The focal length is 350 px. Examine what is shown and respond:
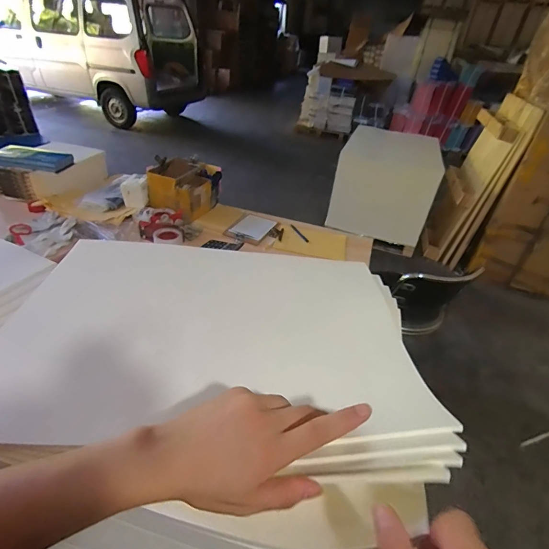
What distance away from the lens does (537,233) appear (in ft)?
7.60

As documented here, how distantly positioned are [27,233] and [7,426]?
1.01 meters

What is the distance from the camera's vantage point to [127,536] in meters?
0.39

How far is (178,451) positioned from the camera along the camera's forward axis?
0.904ft

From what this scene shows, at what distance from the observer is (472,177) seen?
251.8 centimetres

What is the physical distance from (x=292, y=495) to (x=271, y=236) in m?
1.06

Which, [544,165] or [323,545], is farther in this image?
[544,165]

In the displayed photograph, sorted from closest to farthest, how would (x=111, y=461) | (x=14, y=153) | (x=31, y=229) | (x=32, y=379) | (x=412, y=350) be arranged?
(x=111, y=461)
(x=32, y=379)
(x=31, y=229)
(x=14, y=153)
(x=412, y=350)

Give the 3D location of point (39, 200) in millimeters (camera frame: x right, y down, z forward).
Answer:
(-893, -283, 1328)

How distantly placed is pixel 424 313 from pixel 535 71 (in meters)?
1.88

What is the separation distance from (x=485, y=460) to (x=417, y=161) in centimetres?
194.2

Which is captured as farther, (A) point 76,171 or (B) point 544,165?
(B) point 544,165

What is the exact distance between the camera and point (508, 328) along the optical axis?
2207 mm

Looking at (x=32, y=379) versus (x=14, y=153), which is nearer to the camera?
(x=32, y=379)

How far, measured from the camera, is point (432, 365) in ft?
6.29

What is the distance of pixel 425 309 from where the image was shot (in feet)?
4.34

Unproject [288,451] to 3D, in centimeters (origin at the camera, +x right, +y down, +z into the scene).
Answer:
(1.1, 14.1, 28.0)

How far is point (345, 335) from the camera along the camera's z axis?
20.41 inches

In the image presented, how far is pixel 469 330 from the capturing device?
220.5 cm

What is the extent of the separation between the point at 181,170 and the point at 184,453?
134.2 centimetres

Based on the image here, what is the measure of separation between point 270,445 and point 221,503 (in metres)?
0.06

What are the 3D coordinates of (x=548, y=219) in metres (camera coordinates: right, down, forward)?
(1.760, -0.356, 2.251)

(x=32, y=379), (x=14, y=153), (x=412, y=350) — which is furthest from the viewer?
(x=412, y=350)
